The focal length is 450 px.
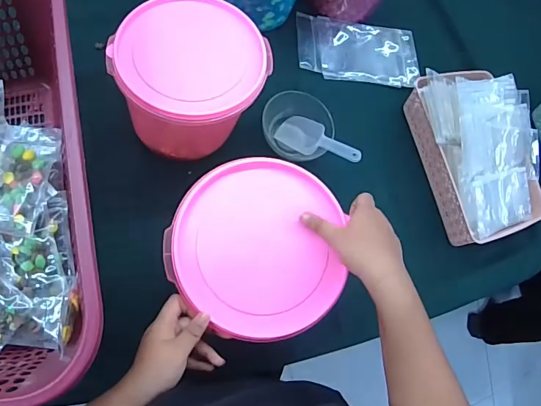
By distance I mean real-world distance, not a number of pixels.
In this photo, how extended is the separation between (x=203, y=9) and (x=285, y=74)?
0.264 meters

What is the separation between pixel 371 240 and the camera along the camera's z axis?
1.564ft

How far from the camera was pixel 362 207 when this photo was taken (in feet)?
1.726

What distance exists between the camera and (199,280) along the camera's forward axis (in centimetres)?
49.2

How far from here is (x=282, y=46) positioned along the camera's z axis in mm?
844

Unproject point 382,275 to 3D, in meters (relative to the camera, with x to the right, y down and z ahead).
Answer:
(0.115, 0.073, 0.446)

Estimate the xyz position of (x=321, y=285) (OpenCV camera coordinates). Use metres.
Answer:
(0.061, 0.094, 0.516)

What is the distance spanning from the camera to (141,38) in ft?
1.840

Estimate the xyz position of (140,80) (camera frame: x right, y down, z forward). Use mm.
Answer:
(-166, -159, 551)

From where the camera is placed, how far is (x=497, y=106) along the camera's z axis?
0.788 meters

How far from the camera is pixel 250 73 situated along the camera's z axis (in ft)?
1.940

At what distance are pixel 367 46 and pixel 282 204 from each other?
0.522m

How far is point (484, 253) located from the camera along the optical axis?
80.7cm

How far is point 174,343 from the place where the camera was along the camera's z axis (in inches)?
17.83
